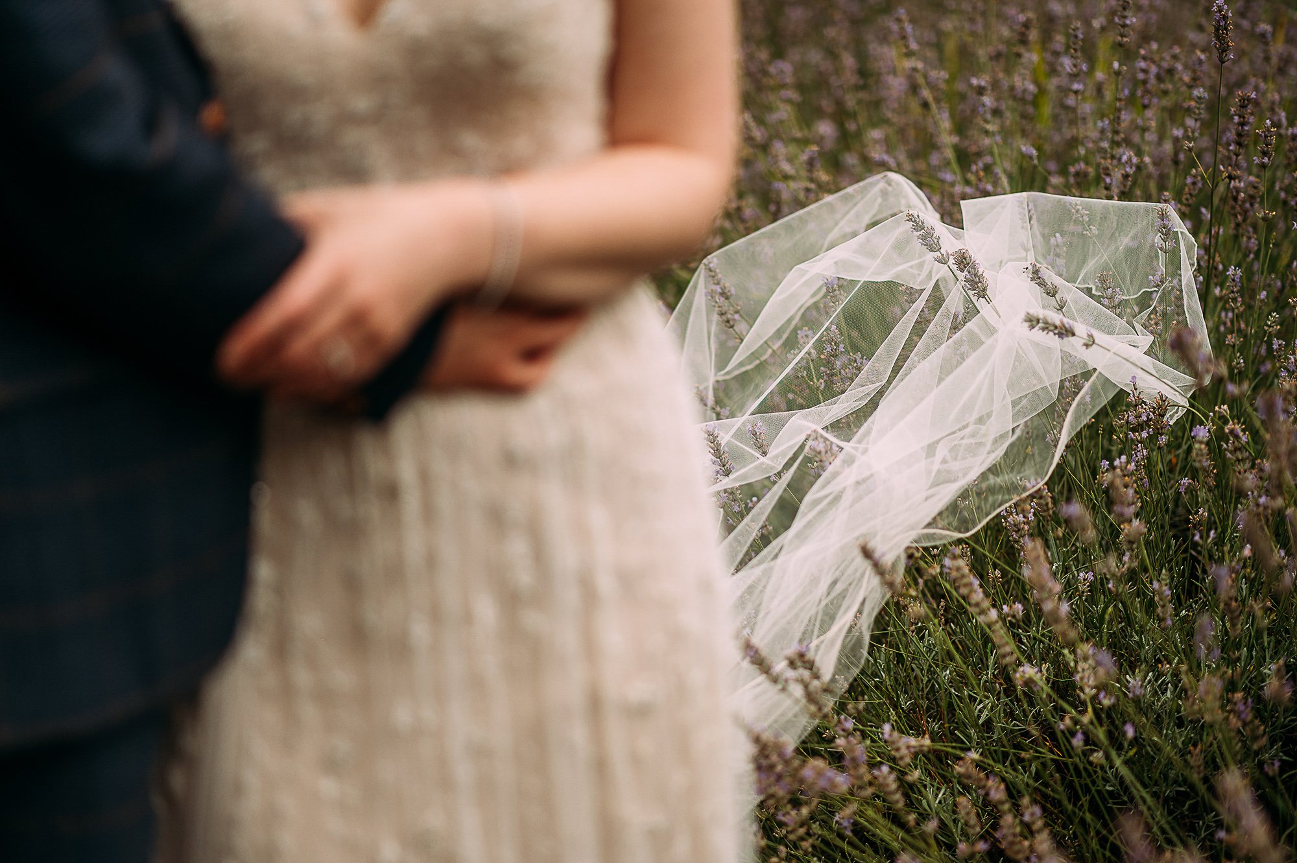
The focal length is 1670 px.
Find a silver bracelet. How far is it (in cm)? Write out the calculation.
Position in the image: (502, 246)
Opposite edges: (493, 310), (510, 185)
Apparent span = sqrt((510 - 493)^2 + (310 - 185)^2) = 126 px
Real span ≈ 6.3 cm
Distance = focal length * real span / apparent span = 1670 * 6.3 / 126 = 83.5 cm
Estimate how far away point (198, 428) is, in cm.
83.2
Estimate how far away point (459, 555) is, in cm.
88.5
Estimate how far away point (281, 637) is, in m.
0.89
